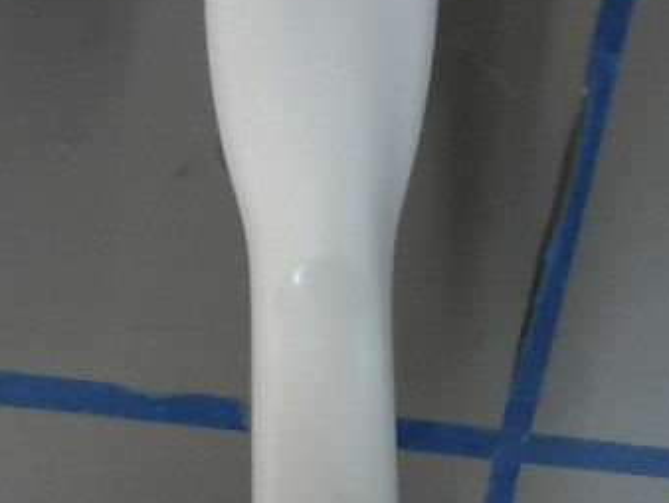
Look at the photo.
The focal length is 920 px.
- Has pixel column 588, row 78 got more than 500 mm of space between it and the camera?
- no
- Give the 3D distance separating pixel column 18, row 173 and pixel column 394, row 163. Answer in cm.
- Somewhere around 11.8 cm.
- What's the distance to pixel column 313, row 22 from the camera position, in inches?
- Somewhere near 6.3 in.
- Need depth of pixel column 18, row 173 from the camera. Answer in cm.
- Pixel column 18, row 173 sits about 23.7 cm away.
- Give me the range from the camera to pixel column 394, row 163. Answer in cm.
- About 16.5 cm from the camera.
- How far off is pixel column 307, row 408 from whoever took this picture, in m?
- Approximately 0.151 m.
